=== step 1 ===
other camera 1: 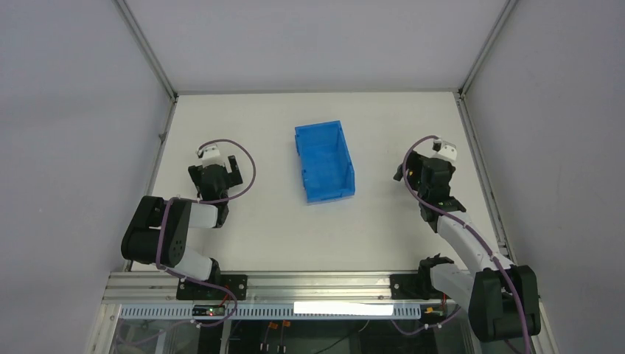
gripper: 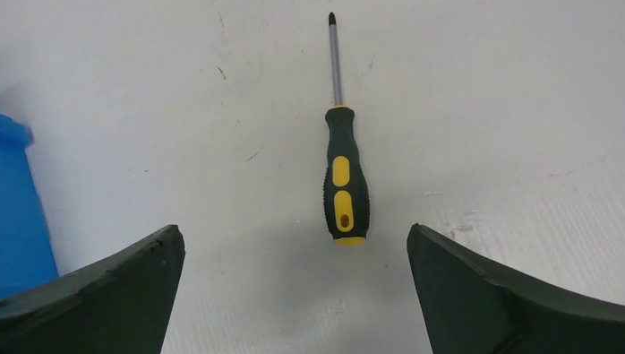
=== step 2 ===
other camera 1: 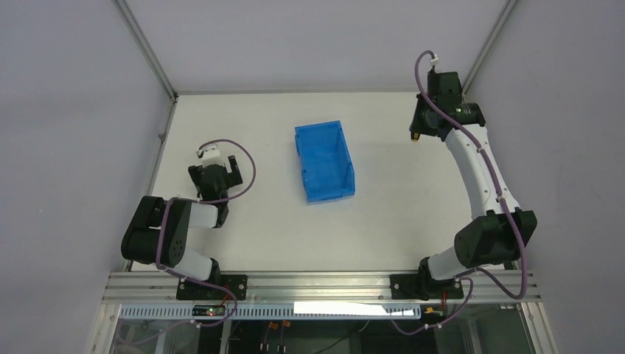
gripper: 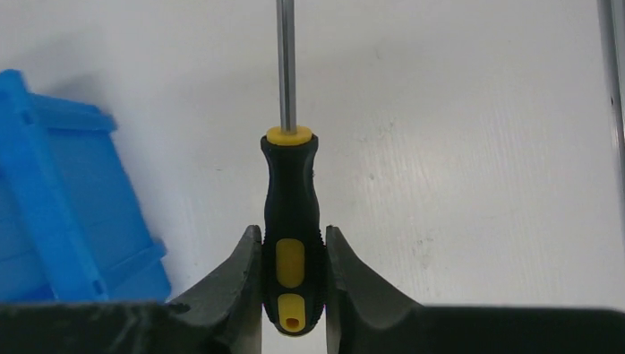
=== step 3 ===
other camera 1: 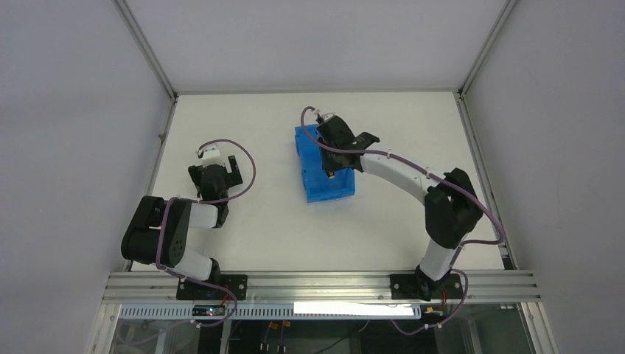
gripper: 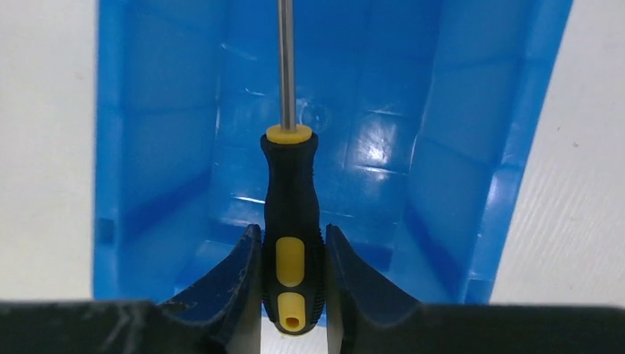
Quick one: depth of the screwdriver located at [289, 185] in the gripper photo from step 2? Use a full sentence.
The estimated depth of the screwdriver located at [289, 185] in the gripper photo from step 2 from the camera is 12.7 cm.
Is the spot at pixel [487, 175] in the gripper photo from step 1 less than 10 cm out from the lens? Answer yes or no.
No
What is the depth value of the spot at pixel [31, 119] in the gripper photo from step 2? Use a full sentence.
Looking through the camera, the spot at pixel [31, 119] in the gripper photo from step 2 is about 28.1 cm away.
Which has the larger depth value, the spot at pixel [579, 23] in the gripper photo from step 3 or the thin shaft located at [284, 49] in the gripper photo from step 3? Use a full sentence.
Of the spot at pixel [579, 23] in the gripper photo from step 3 and the thin shaft located at [284, 49] in the gripper photo from step 3, the one with the larger depth is the spot at pixel [579, 23] in the gripper photo from step 3.
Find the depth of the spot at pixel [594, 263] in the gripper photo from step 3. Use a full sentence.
The depth of the spot at pixel [594, 263] in the gripper photo from step 3 is 25.1 cm.
